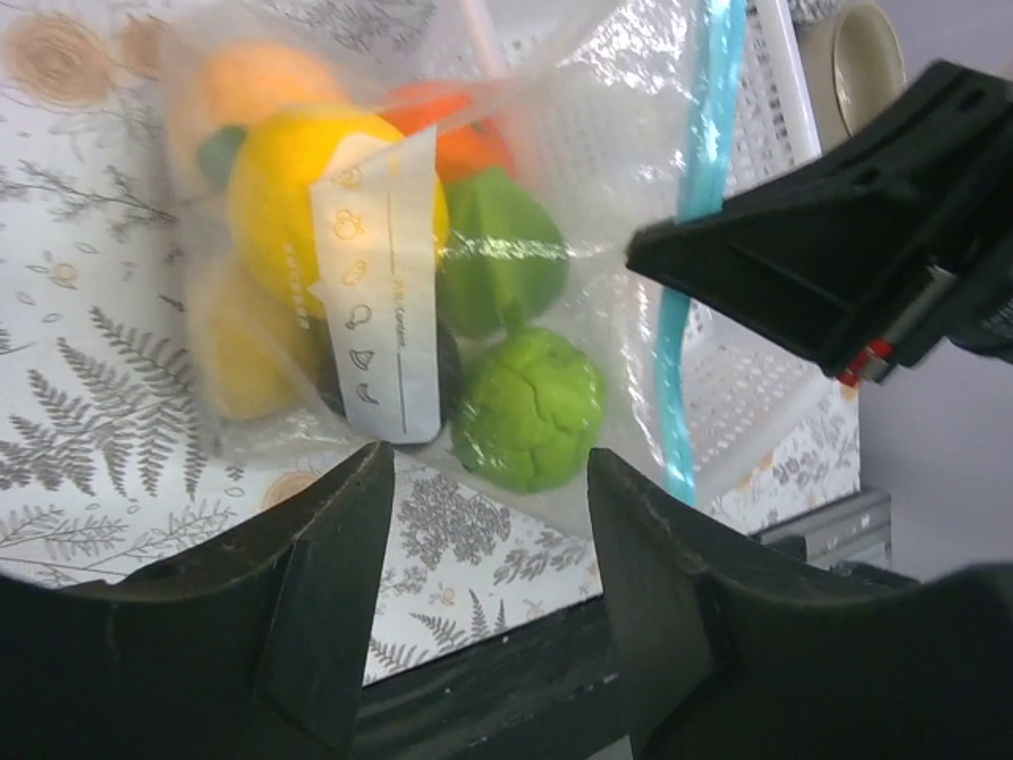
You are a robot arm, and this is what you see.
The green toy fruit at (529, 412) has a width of 2 inches.
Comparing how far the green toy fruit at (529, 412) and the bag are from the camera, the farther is the green toy fruit.
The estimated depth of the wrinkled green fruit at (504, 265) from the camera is 9 inches.
